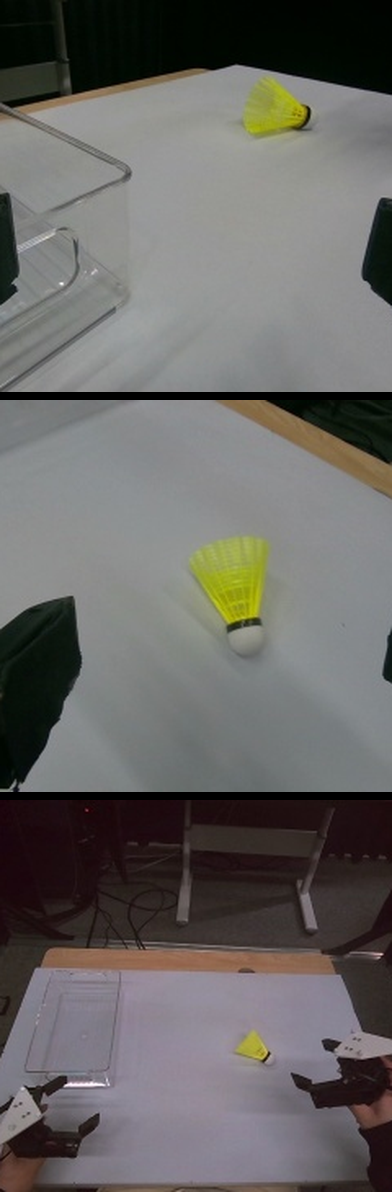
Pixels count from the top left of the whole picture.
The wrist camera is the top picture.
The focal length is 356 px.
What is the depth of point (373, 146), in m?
0.382
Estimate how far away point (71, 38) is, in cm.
177.9
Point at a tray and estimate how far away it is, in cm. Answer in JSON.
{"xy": [81, 156], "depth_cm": 17.9}
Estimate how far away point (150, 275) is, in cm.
21.2
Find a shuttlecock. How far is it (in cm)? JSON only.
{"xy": [275, 107], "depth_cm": 39.1}
